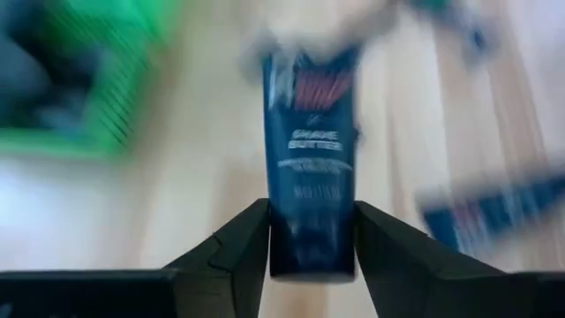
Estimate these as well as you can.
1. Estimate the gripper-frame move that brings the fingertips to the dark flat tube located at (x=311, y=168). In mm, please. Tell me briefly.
Looks like 2mm left, 22mm up and 10mm back.
